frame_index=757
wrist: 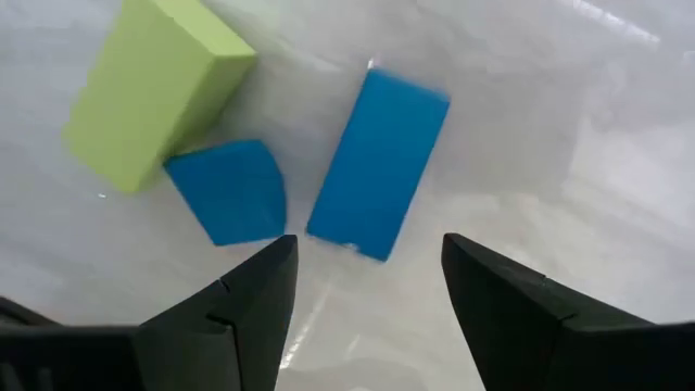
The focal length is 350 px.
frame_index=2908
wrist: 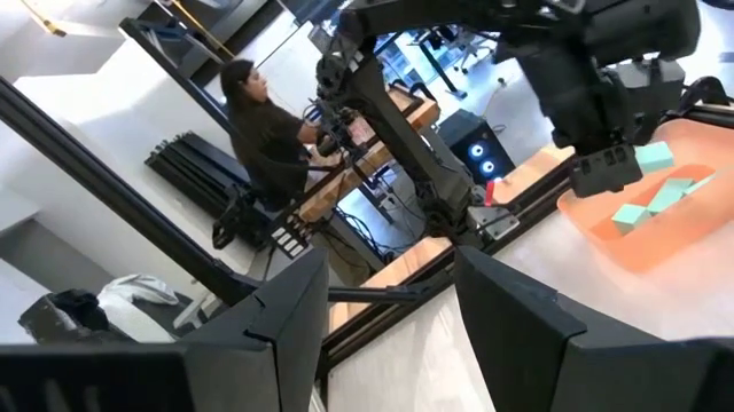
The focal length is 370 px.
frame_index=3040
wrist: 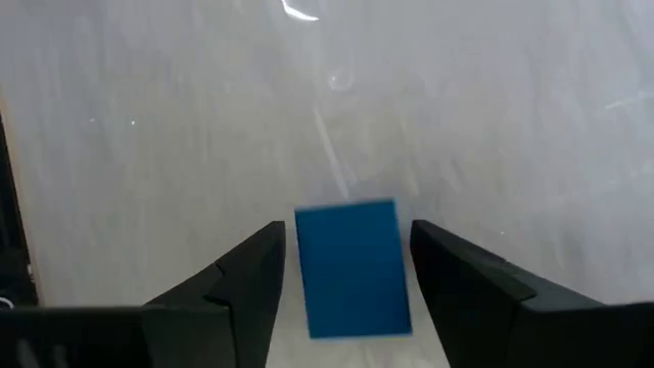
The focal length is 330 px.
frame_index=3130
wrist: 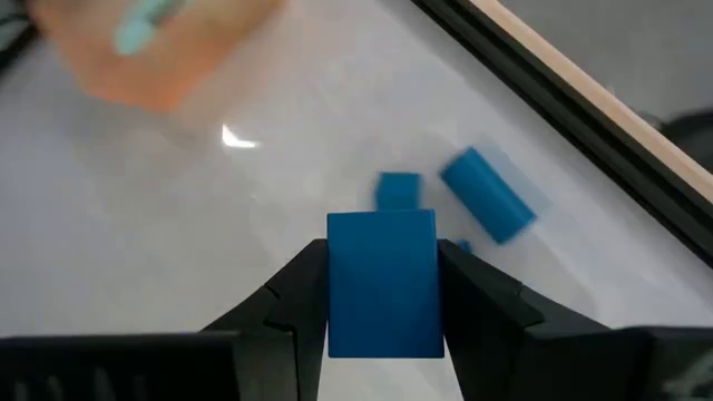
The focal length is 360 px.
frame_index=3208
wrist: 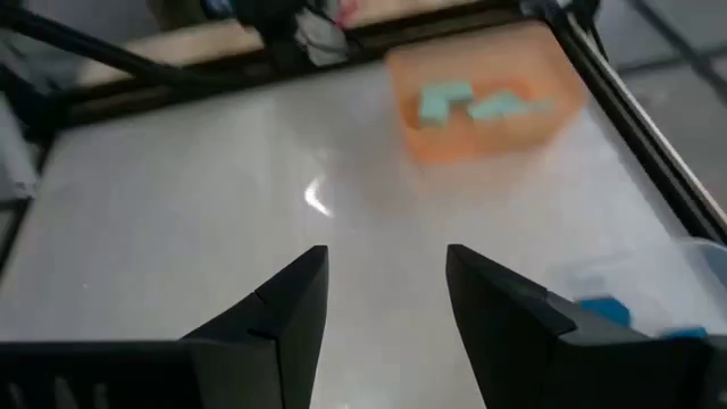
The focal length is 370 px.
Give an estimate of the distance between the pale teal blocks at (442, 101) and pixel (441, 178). 8.5cm.
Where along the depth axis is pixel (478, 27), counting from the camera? 51.5cm.
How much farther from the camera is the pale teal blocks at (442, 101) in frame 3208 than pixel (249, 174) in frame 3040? 28.2cm.
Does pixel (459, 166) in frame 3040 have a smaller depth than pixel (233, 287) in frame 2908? Yes.
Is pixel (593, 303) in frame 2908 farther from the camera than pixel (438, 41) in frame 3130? Yes.
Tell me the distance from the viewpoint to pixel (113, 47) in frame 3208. 45.6cm.
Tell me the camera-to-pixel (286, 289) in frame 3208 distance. 7.6cm.
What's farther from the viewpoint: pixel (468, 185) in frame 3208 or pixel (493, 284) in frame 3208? Pixel (468, 185) in frame 3208.
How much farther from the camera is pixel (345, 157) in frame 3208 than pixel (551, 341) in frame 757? 38.4cm.
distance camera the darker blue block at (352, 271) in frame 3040 8.9cm.
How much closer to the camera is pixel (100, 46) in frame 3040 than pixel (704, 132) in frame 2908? 30.1cm.
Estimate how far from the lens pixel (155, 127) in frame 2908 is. 384.9cm.
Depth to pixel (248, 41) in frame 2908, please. 463.6cm.
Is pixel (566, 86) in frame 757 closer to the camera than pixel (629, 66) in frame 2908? Yes.
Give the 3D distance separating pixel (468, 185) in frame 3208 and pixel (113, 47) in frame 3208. 46.5cm.
